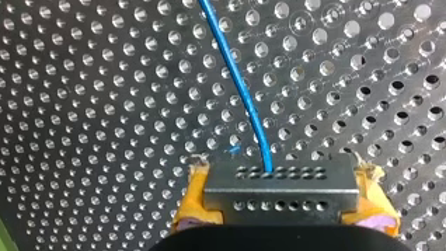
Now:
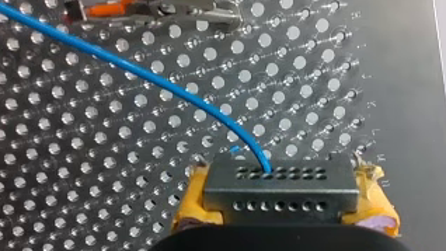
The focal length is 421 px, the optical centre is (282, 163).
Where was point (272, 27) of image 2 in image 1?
out of view
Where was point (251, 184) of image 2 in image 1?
moved
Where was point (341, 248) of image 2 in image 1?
on the gripper
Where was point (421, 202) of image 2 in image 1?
out of view
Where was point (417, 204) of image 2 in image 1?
out of view
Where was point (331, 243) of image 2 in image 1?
on the gripper
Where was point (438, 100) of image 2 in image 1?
out of view
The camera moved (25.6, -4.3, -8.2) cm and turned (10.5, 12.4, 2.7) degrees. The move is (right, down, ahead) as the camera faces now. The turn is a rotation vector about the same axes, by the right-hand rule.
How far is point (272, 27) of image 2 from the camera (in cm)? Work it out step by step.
Match in image 1: out of view, so can't triangulate
Depth ~ 31.0 cm
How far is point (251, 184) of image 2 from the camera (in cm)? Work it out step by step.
Match in image 1: it moved, so can't triangulate
Depth ~ 11.8 cm
